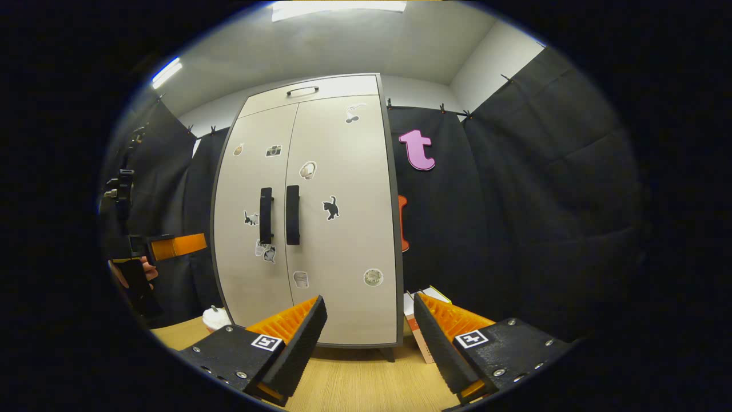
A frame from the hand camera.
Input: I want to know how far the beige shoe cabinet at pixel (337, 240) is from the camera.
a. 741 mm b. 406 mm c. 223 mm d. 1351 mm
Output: b
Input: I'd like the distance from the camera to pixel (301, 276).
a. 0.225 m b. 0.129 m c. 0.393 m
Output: c
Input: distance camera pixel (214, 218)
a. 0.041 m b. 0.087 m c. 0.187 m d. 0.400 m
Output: d
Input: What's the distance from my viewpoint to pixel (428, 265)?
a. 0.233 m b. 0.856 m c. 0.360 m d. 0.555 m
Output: b
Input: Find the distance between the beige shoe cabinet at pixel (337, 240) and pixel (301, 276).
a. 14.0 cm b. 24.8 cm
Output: a
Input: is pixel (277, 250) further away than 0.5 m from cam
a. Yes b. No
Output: b
